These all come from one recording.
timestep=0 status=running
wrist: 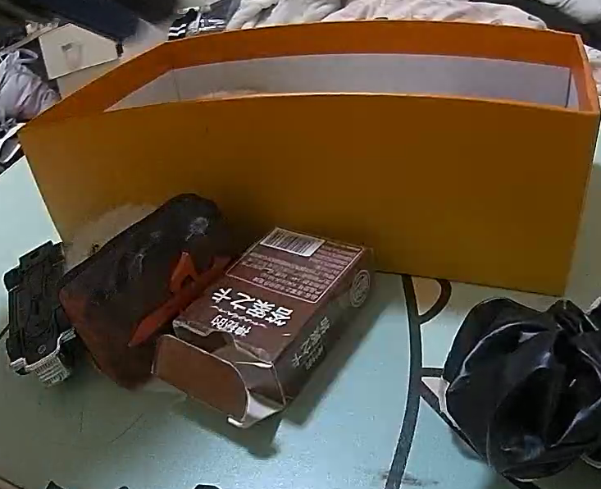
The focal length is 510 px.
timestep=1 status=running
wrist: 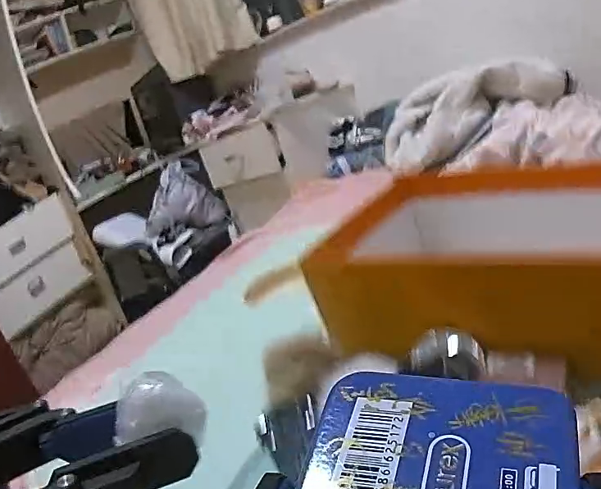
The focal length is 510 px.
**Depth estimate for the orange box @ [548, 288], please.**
About 18.0cm.

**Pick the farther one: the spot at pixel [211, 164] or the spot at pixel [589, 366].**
The spot at pixel [211, 164] is more distant.

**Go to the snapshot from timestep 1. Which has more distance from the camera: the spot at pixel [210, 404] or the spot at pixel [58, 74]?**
The spot at pixel [58, 74] is further.

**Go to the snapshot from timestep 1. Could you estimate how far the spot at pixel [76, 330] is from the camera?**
I'd estimate 189.0cm.

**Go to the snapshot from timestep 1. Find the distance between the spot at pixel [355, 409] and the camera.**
11.0cm or so.

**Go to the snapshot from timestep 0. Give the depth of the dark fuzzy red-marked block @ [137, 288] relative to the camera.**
About 14.2cm from the camera.

